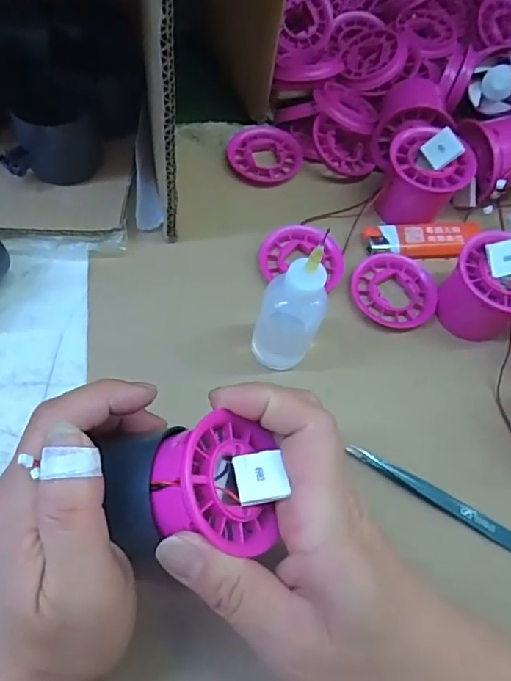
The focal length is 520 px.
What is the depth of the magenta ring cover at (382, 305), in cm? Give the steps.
Edges: (349, 292), (436, 292)
Actual size ≈ 5.8 cm
Apparent size = 436 − 349 = 87 px
Depth = focal length × actual size / apparent size = 520 × 5.8 / 87 = 34.7 cm
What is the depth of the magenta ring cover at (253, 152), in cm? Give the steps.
Edges: (226, 155), (303, 156)
Actual size ≈ 6.0 cm
Apparent size = √((303 − 226)² + (156 − 155)²) = 77 px
Depth = focal length × actual size / apparent size = 520 × 6.0 / 77 = 40.5 cm
